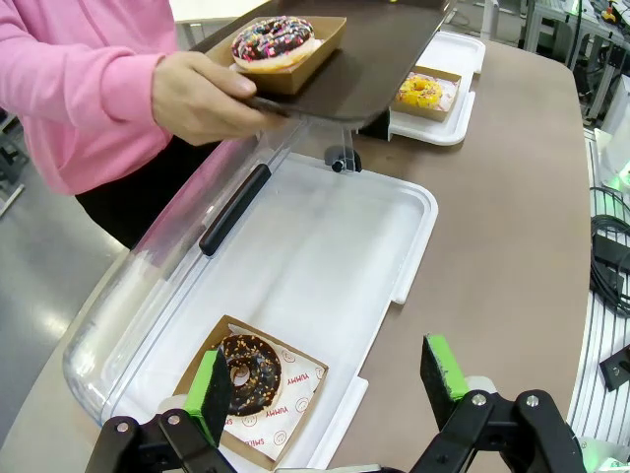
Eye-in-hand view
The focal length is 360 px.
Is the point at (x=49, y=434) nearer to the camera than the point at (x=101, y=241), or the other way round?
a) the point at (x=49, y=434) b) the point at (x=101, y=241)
a
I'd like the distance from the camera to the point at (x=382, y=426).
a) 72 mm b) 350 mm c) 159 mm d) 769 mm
b
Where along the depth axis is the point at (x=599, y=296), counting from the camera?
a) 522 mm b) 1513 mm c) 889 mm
a
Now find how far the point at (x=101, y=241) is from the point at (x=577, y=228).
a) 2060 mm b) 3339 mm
a
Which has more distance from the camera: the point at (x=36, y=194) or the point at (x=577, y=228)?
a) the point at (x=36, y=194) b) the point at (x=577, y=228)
a
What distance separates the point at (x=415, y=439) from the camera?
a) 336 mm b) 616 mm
a
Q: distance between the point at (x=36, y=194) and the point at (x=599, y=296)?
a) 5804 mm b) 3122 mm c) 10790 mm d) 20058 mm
b
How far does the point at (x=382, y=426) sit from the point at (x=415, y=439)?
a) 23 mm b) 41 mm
b
